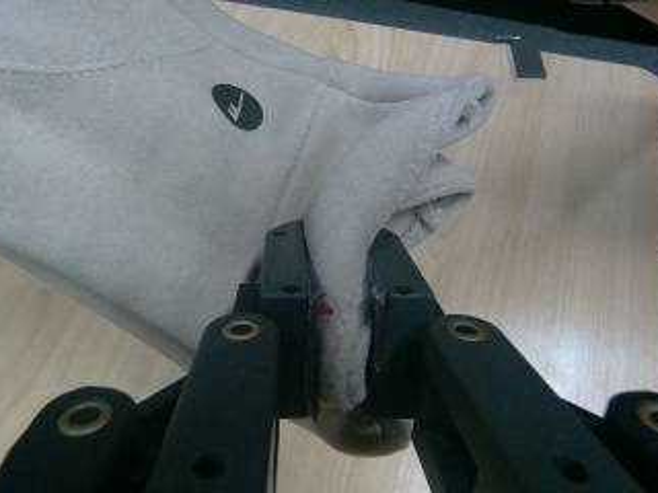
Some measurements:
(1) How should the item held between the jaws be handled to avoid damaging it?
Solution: Grip it gently and avoid pulling sharply
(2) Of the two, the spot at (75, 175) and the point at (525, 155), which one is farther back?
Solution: The point at (525, 155) lies farther out.
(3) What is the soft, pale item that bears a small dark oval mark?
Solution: A piece of fabric, apparently a garment
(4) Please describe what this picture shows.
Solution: A black two-jawed gripper holds a fold of beige fabric with a dark oval logo above a light wood-grain surface.
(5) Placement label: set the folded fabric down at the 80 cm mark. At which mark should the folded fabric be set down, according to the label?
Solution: The 80 cm mark
